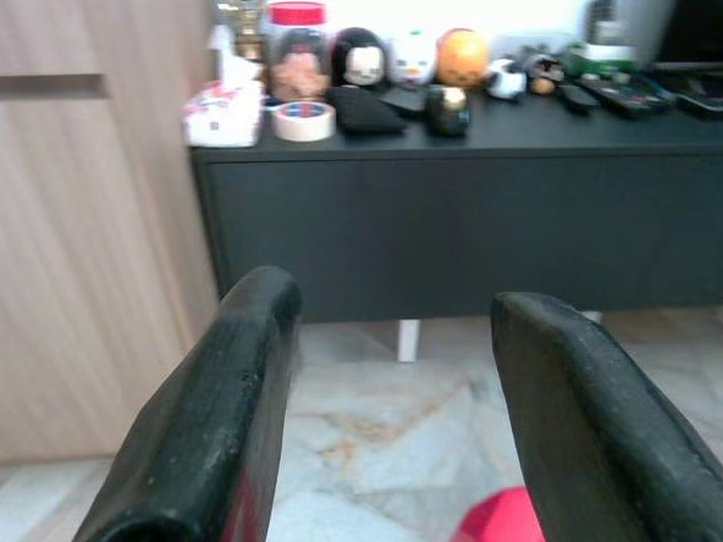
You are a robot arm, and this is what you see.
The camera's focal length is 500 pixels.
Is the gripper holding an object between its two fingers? No, there is nothing held between the fingers.
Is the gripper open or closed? Open
From this vantage point, how far off is the point at (502,536)? A rough figure will do. Roughly 409 mm from the viewpoint.
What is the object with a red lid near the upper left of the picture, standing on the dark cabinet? A clear jar
what depth is the spot at pixel (62,370) at
A rough figure will do. It's 730 mm away.
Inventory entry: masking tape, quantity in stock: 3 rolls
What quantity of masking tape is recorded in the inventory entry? 3 rolls
